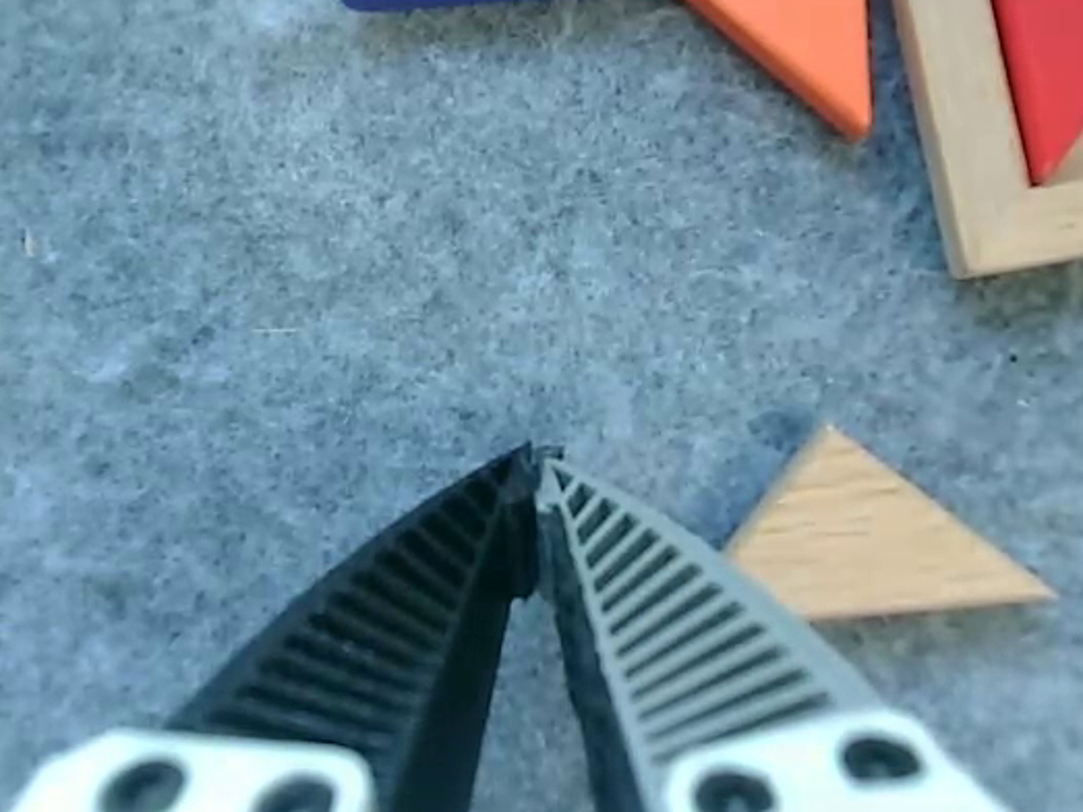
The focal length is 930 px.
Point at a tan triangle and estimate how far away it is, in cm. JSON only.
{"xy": [841, 539], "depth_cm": 11.6}
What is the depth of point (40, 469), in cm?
13.7
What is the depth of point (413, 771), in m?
0.08
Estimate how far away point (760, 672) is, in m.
0.09
